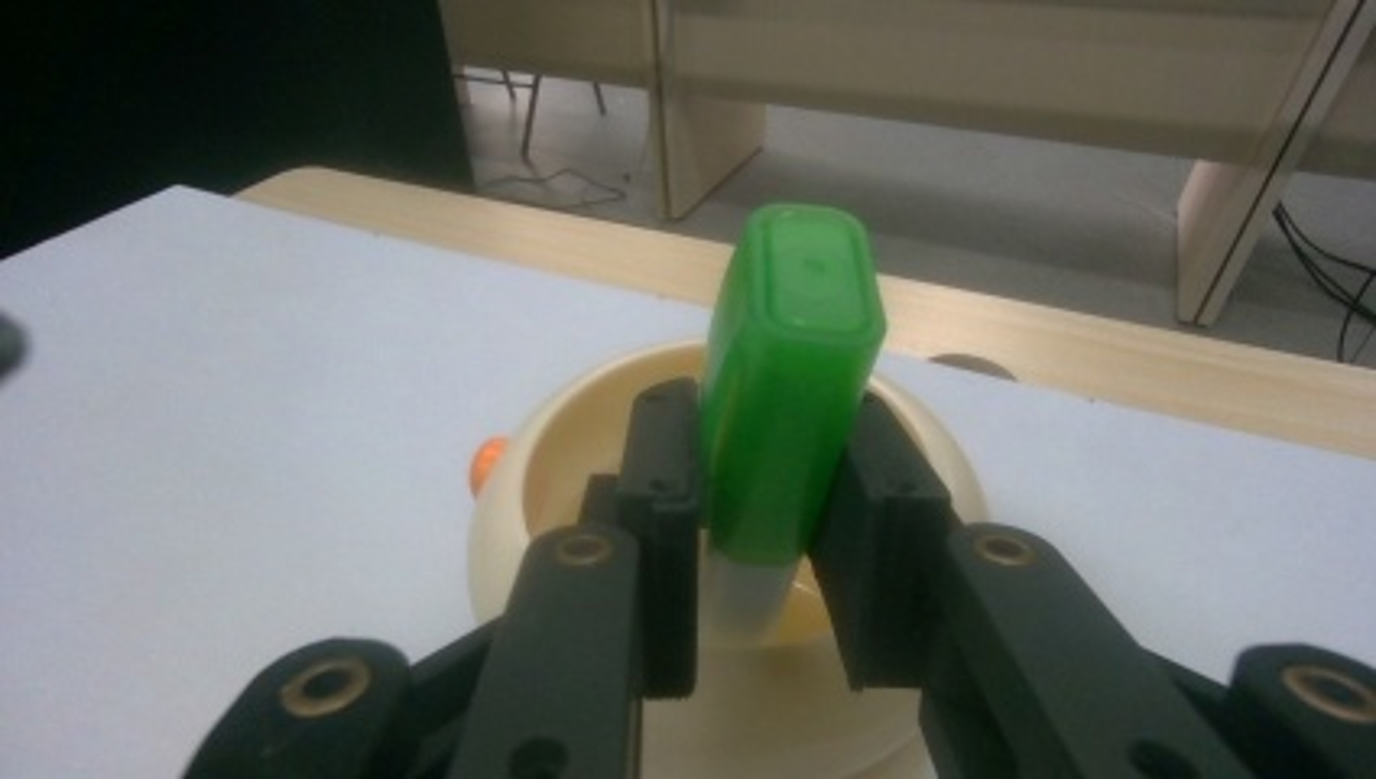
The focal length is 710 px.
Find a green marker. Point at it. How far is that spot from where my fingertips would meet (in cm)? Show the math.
Where the fingertips would meet: at (742, 443), depth ≈ 11.2 cm
Green marker: at (796, 335), depth ≈ 7.3 cm
Forward = object depth − fingertip depth = 7.3 − 11.2 = -3.9 cm
Right of the fingertips ≈ 0.2 cm
Down from the fingertips ≈ -1.4 cm
Straight-line distance = √(forward² + right² + down²) = √((-3.9)² + 0.2² + (-1.4)²) = 4.1 cm
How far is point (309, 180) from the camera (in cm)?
53.6
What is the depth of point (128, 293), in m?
0.383
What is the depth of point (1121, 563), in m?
0.230
